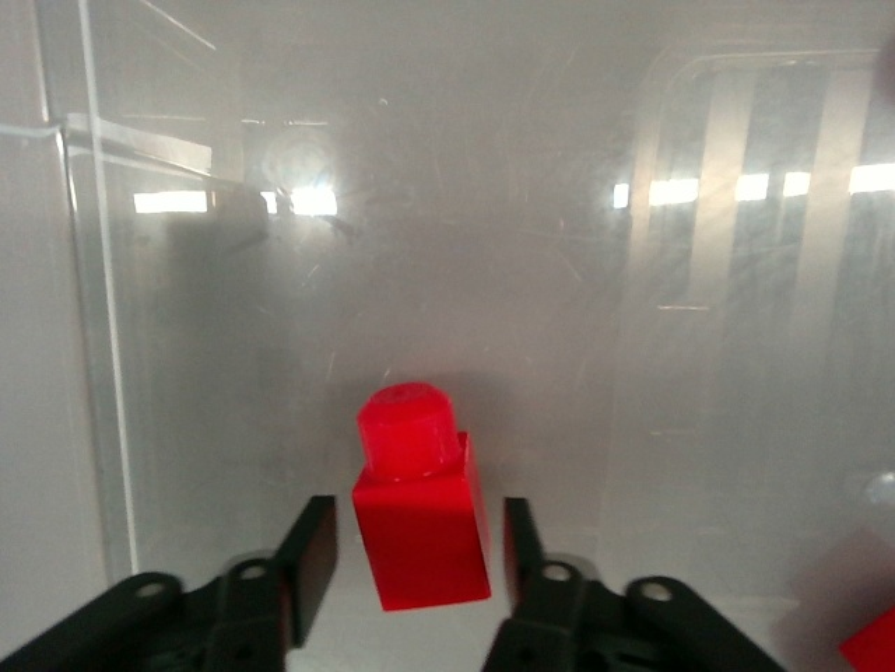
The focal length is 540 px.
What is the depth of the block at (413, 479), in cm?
14.3
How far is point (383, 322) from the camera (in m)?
0.162
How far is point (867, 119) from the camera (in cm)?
14.2
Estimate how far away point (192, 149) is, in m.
0.155
